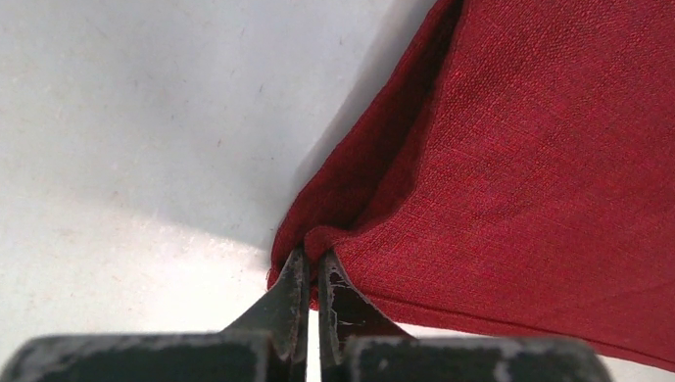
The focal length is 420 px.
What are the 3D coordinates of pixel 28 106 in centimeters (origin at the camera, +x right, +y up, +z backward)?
(-7.2, 2.0, -9.6)

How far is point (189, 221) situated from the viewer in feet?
0.42

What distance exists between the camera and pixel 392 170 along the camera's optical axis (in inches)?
5.36

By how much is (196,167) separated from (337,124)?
0.138 ft

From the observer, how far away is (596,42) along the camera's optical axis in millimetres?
130

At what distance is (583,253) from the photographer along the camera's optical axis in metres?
0.20

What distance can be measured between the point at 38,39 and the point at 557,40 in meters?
0.13

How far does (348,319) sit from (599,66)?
11.5 centimetres

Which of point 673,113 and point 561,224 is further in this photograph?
point 561,224

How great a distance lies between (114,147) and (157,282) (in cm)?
5.2

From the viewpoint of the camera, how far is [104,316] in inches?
5.50

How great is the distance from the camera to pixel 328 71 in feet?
0.37

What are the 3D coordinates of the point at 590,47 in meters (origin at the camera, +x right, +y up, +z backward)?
(0.076, 0.043, -0.130)

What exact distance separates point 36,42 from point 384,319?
0.310 ft

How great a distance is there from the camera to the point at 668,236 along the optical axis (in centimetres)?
21.2

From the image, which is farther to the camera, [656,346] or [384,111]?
[656,346]

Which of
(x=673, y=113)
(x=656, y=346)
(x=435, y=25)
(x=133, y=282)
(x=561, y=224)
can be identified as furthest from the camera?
(x=656, y=346)

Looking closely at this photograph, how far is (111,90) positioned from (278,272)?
0.260 feet

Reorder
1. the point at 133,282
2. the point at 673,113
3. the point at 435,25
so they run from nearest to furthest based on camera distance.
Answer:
the point at 435,25, the point at 133,282, the point at 673,113

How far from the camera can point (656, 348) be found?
303 mm

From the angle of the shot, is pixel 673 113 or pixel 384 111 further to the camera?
pixel 673 113

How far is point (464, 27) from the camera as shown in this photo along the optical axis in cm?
11.3

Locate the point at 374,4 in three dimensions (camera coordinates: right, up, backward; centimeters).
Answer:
(0.9, 4.6, -10.7)
